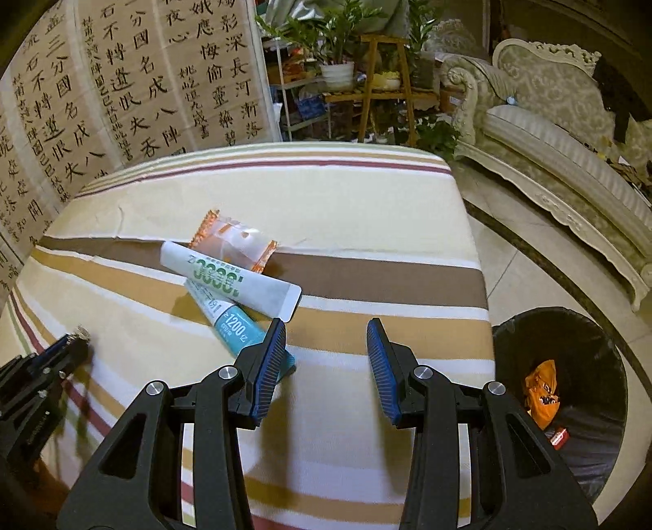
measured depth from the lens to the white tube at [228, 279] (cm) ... 13.8
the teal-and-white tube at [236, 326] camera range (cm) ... 12.9
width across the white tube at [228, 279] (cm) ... 2.0
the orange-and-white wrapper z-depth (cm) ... 15.4
